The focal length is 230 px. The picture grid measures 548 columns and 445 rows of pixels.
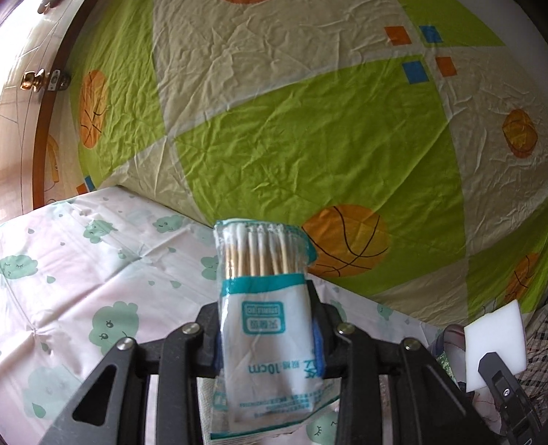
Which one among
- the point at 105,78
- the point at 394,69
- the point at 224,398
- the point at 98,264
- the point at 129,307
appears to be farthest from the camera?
the point at 105,78

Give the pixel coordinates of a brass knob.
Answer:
[30,80]

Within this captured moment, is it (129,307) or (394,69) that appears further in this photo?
(394,69)

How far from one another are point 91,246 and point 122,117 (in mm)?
243

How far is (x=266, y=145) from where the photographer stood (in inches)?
11.55

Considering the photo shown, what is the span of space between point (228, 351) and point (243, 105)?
295 mm

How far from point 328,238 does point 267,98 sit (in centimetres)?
21.9

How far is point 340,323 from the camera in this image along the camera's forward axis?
0.275ft

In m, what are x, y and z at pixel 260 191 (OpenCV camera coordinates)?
(-0.020, -0.045, 0.318)

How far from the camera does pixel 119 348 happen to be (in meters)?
0.059

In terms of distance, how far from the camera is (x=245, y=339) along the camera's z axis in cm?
7.5

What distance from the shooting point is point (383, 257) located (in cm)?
32.8

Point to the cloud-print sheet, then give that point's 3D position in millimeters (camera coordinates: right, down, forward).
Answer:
(91,272), at (-201, 54, 182)

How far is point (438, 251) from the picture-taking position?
307 mm

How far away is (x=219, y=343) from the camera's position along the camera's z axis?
0.244 feet

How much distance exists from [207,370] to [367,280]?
1.167ft

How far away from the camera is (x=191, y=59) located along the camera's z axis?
0.858 feet

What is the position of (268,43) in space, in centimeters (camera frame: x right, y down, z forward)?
(-0.6, -25.4, 24.3)

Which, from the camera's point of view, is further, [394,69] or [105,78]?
[105,78]
